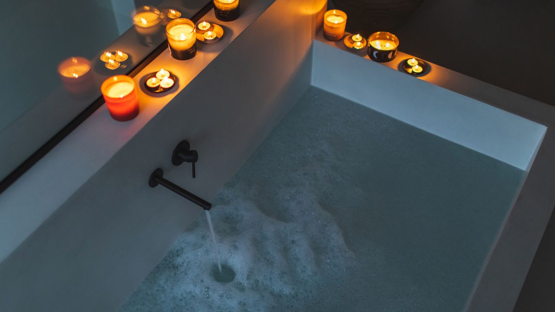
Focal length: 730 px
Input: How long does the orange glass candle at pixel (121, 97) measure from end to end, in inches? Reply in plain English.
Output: At its longest, the orange glass candle at pixel (121, 97) measures roughly 4in.
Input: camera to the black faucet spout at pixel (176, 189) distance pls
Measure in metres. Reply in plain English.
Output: The black faucet spout at pixel (176, 189) is at a depth of 1.68m.
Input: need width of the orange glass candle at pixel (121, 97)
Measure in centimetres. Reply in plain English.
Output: The real-world width of the orange glass candle at pixel (121, 97) is close to 7cm.
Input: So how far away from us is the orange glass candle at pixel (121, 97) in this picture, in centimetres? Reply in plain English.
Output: The orange glass candle at pixel (121, 97) is at a depth of 157cm.
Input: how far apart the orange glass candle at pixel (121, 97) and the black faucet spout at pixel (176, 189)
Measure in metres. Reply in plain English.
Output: As the crow flies, the orange glass candle at pixel (121, 97) to the black faucet spout at pixel (176, 189) is 0.25m.
